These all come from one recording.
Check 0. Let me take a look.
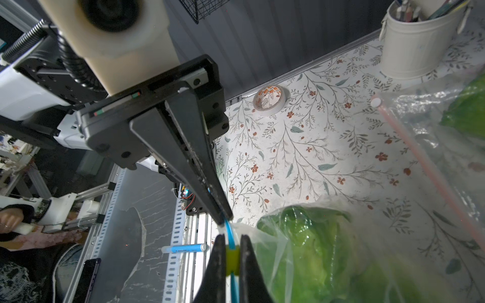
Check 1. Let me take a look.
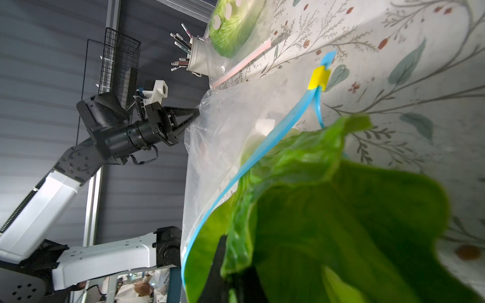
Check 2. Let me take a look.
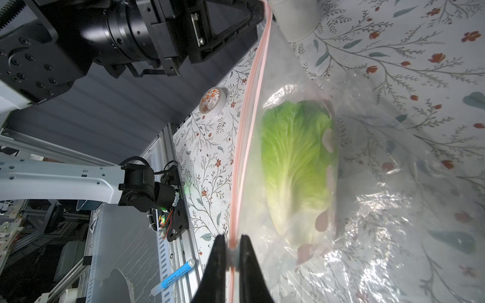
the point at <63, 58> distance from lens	7 inches.
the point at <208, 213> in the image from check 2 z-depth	15 inches.
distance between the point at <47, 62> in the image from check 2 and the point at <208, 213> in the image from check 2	13 inches.
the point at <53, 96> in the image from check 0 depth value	7 inches.
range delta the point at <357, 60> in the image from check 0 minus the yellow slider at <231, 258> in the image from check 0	13 inches.
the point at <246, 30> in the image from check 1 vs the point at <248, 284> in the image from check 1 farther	The point at <246, 30> in the image from check 1.
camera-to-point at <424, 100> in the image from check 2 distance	9 inches.
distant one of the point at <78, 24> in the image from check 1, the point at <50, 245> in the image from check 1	The point at <78, 24> in the image from check 1.
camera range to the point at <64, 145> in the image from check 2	23 inches.
